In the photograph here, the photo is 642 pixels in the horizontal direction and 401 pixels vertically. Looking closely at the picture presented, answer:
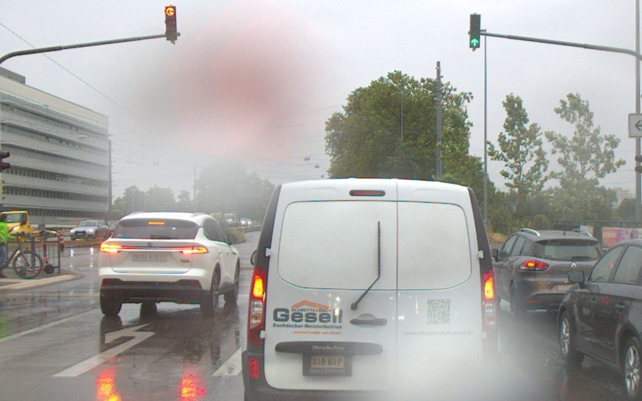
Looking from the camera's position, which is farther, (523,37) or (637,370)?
(523,37)

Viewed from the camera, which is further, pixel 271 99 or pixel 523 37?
pixel 523 37

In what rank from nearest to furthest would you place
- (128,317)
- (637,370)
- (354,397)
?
(354,397) < (637,370) < (128,317)

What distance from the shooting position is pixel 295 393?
569cm

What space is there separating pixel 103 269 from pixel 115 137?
77.8 inches

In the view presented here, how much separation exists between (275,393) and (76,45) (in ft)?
63.1

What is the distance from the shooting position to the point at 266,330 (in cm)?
581

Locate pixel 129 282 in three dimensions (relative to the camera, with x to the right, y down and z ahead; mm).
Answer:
(-2988, 1217, 14327)

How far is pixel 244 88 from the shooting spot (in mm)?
5757

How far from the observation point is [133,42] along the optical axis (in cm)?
2347

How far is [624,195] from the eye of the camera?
22.8m

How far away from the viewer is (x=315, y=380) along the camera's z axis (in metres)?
5.68

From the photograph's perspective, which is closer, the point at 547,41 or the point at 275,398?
the point at 275,398

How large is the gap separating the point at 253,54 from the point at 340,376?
202cm

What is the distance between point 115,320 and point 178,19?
10.6 metres

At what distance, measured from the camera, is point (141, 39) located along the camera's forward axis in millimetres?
23376

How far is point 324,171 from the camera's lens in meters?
5.82

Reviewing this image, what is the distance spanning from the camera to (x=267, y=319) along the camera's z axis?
227 inches

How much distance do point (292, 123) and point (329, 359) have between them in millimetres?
1447

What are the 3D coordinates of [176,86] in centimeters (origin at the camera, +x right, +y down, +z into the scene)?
(-226, -170, 1442)

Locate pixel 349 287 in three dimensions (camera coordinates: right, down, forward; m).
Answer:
(0.18, 0.53, 5.74)

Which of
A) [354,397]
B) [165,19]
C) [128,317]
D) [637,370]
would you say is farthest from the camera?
[165,19]

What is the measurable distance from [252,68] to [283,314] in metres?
1.51
